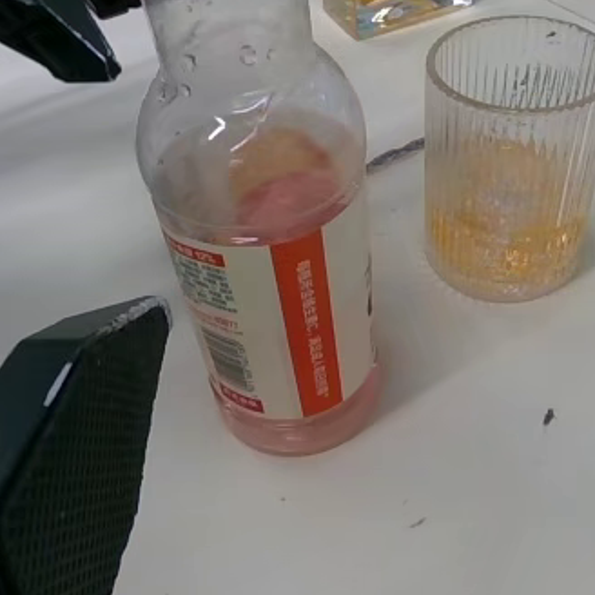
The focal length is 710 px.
Check whether the width of the little yellow-orange liquid is under 1 in.
no

Given the juice bottle and the little yellow-orange liquid, return the one closer to the camera.
juice bottle

